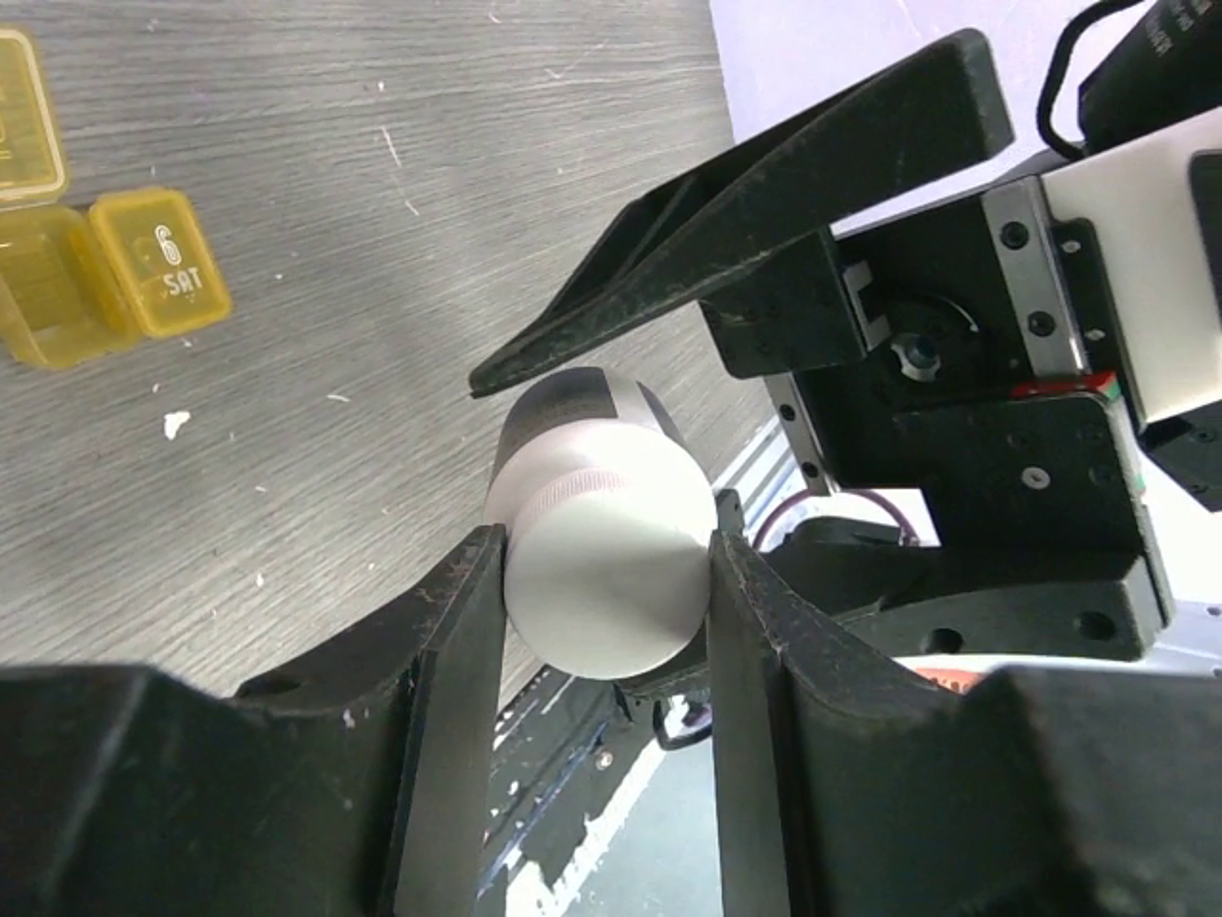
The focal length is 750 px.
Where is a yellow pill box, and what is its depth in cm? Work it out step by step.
Position in the image: (149, 237)
Opposite edges: (117, 276), (205, 239)
Span in the image = √((205 − 117)² + (276 − 239)²) = 95 px
Real span ≈ 2.8 cm
Depth = focal length × real span / span in the image = 750 × 2.8 / 95 = 22.1 cm
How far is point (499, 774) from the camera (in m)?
0.37
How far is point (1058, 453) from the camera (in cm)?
16.6
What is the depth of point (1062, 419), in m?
0.16
